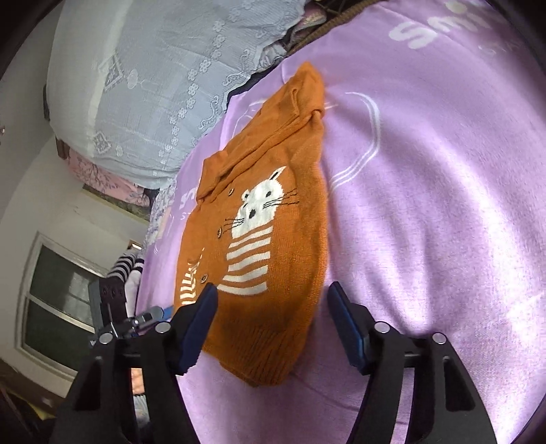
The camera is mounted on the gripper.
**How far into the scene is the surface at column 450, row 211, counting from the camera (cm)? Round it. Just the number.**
7

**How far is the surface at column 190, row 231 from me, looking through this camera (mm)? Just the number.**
362

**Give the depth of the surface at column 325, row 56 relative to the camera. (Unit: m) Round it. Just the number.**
0.23

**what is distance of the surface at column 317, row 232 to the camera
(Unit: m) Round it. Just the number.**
0.14

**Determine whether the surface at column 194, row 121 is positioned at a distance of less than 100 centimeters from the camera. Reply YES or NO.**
YES

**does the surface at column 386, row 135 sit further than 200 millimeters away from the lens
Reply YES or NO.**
NO

